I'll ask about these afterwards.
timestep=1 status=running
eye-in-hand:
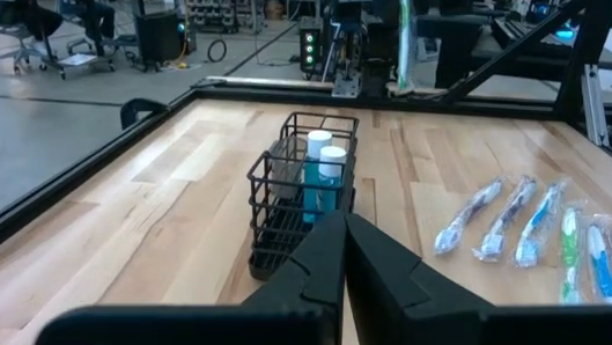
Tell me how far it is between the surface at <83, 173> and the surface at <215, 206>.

0.190 m.

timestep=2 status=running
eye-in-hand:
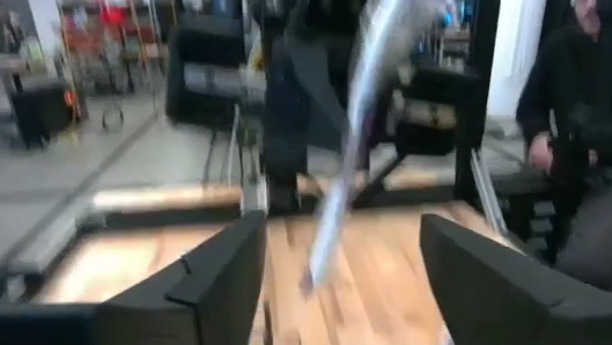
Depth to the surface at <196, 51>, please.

0.227 m.

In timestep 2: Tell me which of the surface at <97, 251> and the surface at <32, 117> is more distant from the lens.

The surface at <32, 117>.

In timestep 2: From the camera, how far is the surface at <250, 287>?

0.090 m.

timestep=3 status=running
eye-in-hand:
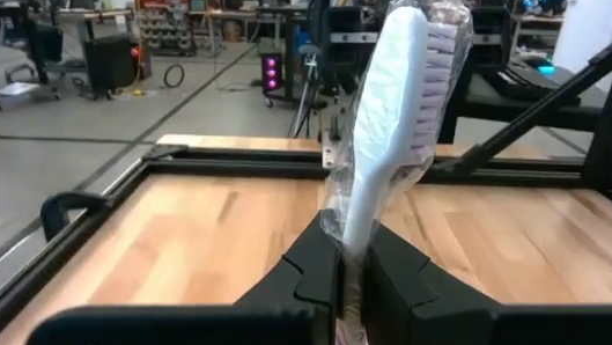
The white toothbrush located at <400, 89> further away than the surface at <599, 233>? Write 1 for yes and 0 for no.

0

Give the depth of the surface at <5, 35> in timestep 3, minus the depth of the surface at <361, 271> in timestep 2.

2.706 m.

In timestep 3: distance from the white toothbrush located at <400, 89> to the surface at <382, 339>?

0.051 m.

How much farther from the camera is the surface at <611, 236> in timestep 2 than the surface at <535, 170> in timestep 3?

0.267 m.

